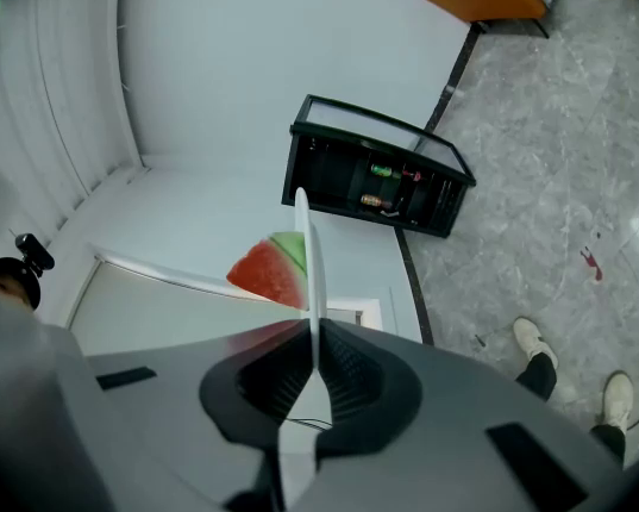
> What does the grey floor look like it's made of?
It looks like polished stone or marble-style tile.
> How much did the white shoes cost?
The photo can't tell us what the shoes cost.
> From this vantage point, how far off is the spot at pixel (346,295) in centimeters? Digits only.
111.9
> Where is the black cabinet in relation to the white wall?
The black cabinet is next to the white wall.
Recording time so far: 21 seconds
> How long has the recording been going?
21 seconds
